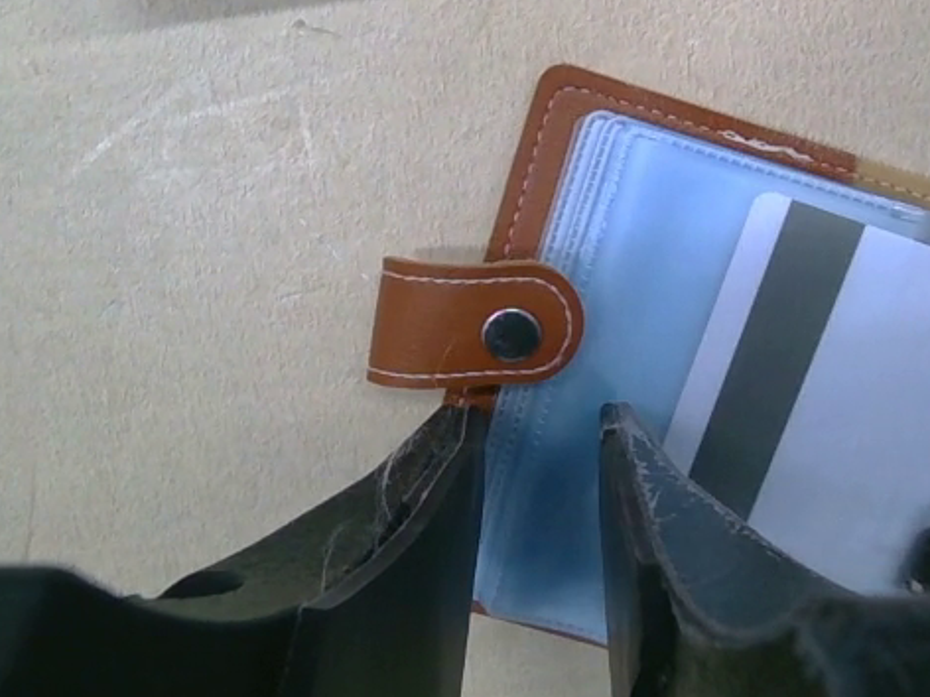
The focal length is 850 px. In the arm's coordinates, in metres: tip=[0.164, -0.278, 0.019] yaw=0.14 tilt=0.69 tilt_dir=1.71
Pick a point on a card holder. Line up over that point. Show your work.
Card holder: at (641, 174)
Where the gripper would land: (539, 416)
Offset right in the picture ≈ 0.017 m
Offset up in the picture ≈ 0.043 m
Picture right, in the arm's axes = (cos(yaw), sin(yaw)) = (cos(0.14), sin(0.14)) = (0.990, 0.140)
Picture up, in the arm's axes = (-sin(yaw), cos(yaw)) = (-0.140, 0.990)
Move = offset right × picture right + offset up × picture up = 0.017 × (0.990, 0.140) + 0.043 × (-0.140, 0.990) = (0.011, 0.045) m
Goal = tip + move = (0.164, -0.278) + (0.011, 0.045) = (0.175, -0.233) m
Distance to move = √(0.011² + 0.045²) = 0.046 m
Already lined up (within 0.02 m)? 0.046 ≥ 0.02, so no
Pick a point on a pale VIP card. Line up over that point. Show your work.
Pale VIP card: at (879, 343)
Where the gripper would land: (539, 416)
Offset right in the picture ≈ 0.060 m
Offset up in the picture ≈ 0.014 m
Picture right, in the arm's axes = (cos(yaw), sin(yaw)) = (cos(0.14), sin(0.14)) = (0.990, 0.140)
Picture up, in the arm's axes = (-sin(yaw), cos(yaw)) = (-0.140, 0.990)
Move = offset right × picture right + offset up × picture up = 0.060 × (0.990, 0.140) + 0.014 × (-0.140, 0.990) = (0.057, 0.022) m
Goal = tip + move = (0.164, -0.278) + (0.057, 0.022) = (0.221, -0.256) m
Distance to move = √(0.057² + 0.022²) = 0.061 m
Already lined up (within 0.02 m)? 0.061 ≥ 0.02, so no
